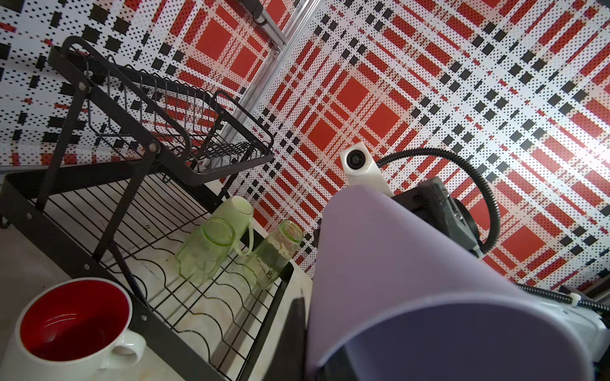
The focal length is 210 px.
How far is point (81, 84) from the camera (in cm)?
22.8
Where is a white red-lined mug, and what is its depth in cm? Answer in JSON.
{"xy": [73, 337], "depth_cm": 25.1}
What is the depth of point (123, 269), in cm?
27.3
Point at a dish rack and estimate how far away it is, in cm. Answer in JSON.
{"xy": [132, 228], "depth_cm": 40.9}
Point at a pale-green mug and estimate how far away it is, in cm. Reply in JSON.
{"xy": [236, 210], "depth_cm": 44.9}
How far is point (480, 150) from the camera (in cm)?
56.0
